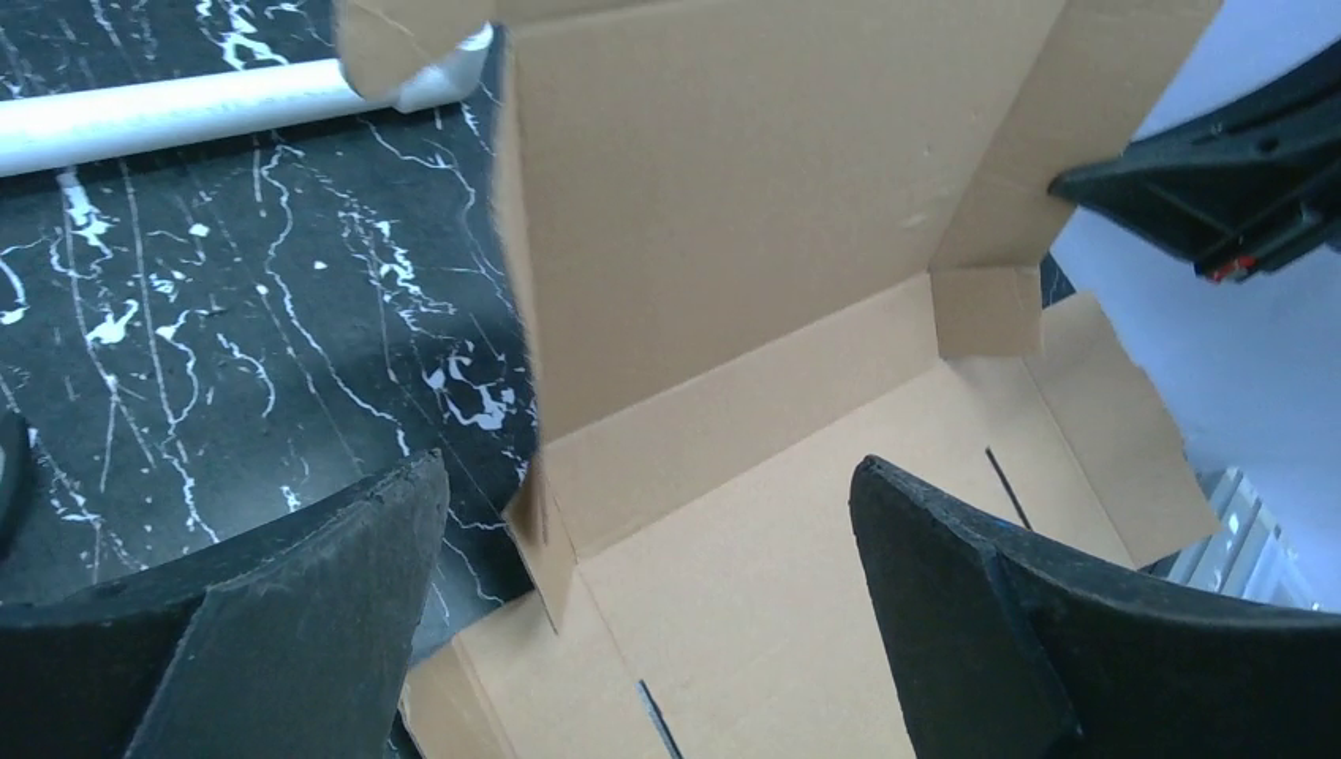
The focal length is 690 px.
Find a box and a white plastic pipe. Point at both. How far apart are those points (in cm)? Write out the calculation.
Box: pixel (780, 214), depth ≈ 27.5 cm
White plastic pipe: pixel (62, 130), depth ≈ 26.2 cm
Offset in the image plane ≈ 28.2 cm
Depth offset = 27.5 − 26.2 = 1.3 cm
Distance = √(offset in the image plane² + depth offset²) = √(28.2² + 1.3²) = 28.2 cm
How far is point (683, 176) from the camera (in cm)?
22.4
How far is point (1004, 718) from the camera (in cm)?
8.4
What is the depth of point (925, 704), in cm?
10.9
